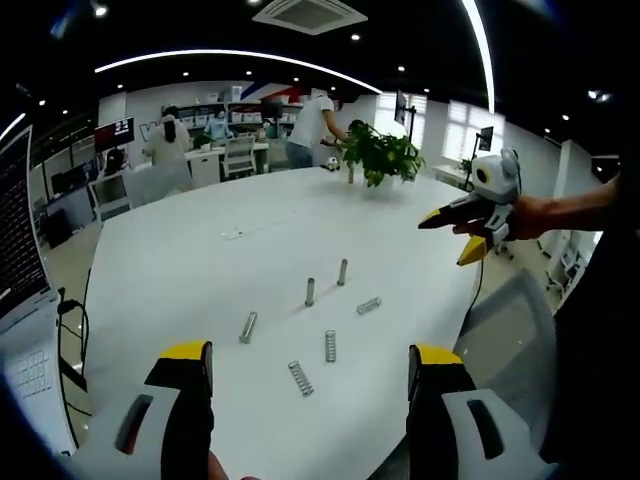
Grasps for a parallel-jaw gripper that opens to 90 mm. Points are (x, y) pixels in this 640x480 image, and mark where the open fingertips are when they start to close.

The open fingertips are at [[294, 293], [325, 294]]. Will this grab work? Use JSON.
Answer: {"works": true}

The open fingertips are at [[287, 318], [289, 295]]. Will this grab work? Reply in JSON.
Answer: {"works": false, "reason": "misses"}

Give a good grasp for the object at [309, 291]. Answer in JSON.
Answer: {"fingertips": [[300, 285], [320, 301]]}

